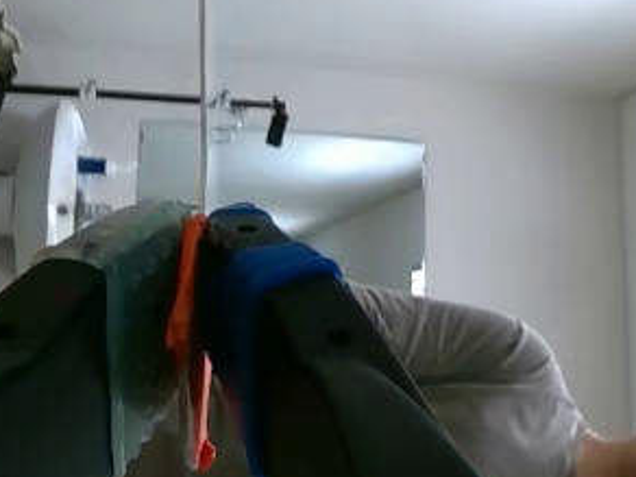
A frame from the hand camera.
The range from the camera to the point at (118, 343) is 0.1 metres.
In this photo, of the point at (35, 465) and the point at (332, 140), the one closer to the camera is the point at (35, 465).
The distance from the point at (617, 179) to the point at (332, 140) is 0.9 metres.
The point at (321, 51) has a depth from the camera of 2.5 metres.
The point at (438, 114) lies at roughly 2.7 metres from the camera.
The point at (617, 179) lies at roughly 2.8 metres from the camera.
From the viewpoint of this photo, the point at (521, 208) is 2.7 metres away.
